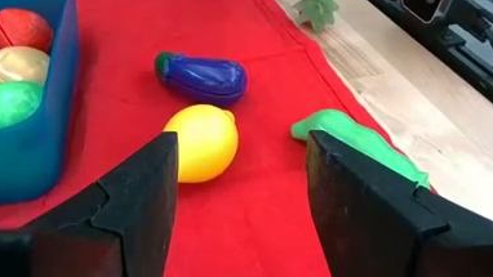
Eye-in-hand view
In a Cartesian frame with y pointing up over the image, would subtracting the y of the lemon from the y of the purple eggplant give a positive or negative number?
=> Positive
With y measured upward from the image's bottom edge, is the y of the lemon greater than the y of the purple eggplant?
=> No
